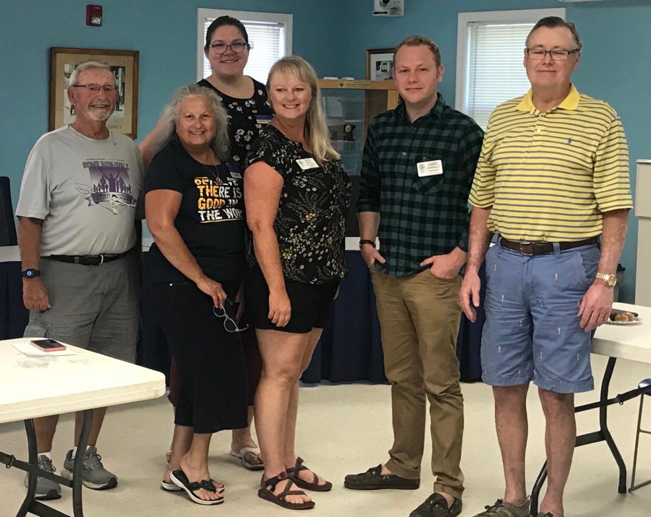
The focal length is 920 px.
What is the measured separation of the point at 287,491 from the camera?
3055mm

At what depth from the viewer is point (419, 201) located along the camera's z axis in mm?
2914

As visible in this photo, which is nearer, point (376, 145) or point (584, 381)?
point (584, 381)

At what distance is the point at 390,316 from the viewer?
3.06m

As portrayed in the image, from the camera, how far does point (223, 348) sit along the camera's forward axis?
9.71ft

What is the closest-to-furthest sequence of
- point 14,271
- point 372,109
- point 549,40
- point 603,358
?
1. point 549,40
2. point 14,271
3. point 603,358
4. point 372,109

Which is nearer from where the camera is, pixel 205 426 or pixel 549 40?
pixel 549 40

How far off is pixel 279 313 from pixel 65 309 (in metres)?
0.74

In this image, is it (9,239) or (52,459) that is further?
(9,239)

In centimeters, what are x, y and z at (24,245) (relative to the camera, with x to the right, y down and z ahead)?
(-98, -4, 299)

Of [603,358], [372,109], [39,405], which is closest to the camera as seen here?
[39,405]

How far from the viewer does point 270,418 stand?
3025mm

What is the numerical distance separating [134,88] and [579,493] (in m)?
5.25

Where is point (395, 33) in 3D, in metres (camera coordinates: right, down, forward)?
(0.63, -2.00, 8.13)

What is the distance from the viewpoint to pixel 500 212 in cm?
262

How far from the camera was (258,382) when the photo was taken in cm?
320

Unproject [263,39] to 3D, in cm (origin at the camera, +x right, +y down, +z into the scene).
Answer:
(-54, -194, 810)

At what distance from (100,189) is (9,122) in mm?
4233

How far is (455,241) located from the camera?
9.62 feet

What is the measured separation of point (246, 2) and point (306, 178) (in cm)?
544

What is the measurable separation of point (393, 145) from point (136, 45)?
4916 mm

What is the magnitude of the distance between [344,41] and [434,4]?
1.05 metres

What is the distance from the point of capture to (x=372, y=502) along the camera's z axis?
3.12 meters
